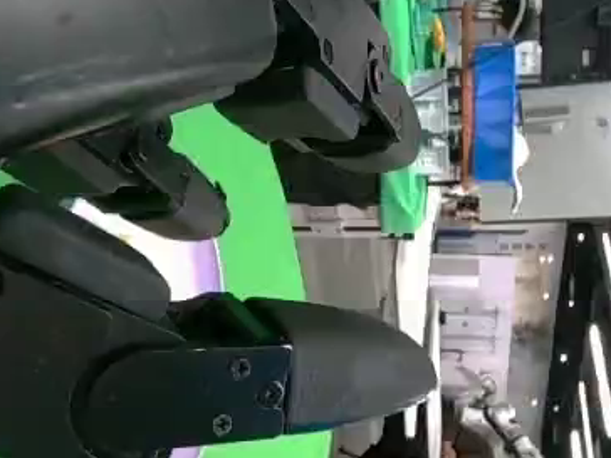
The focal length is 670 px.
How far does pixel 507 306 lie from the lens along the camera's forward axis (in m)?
6.034

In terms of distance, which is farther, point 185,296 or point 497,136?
point 497,136

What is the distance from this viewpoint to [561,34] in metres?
2.376

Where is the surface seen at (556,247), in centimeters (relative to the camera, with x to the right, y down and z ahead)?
(222.7, 16.7, 592.5)

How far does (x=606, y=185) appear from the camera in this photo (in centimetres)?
147.8

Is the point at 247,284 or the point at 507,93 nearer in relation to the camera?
the point at 247,284

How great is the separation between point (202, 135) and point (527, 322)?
597.9cm

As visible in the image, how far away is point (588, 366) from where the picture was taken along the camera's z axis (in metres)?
5.849

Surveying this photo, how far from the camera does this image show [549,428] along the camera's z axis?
235.25 inches

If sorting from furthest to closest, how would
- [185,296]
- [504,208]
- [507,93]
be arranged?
[504,208] > [507,93] > [185,296]

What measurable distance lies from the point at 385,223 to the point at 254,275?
0.647 meters

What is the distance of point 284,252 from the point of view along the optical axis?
2.244 feet

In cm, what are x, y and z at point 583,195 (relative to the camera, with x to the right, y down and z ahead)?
(60.8, -7.3, 146.5)

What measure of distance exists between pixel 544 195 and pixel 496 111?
1.337 ft

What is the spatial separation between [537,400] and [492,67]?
216.17 inches

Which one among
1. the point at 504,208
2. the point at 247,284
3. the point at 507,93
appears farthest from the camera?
the point at 504,208

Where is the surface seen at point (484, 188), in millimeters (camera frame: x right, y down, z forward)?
(348, -78, 1306)

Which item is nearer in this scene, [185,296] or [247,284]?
[185,296]

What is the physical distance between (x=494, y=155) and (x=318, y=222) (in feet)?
1.113

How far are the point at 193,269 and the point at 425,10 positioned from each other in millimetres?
950

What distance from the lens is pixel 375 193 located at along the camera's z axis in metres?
1.168

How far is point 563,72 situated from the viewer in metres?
2.378

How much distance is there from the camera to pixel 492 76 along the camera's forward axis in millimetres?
1150
